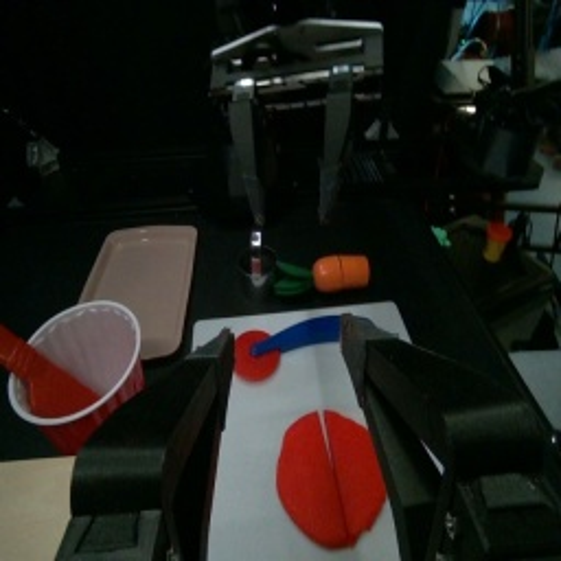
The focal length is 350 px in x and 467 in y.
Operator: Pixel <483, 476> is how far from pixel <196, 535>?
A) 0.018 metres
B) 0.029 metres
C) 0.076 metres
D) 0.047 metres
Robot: C)
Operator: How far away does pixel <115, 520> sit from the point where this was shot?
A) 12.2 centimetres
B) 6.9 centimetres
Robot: B)
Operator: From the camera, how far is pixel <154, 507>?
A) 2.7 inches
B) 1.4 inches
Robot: A)
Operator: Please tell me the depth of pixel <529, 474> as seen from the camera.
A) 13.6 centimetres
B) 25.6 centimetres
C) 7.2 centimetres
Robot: C)
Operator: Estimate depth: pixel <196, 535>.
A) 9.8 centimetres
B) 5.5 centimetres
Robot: A)
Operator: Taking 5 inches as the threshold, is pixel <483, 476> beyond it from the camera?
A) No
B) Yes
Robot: A)
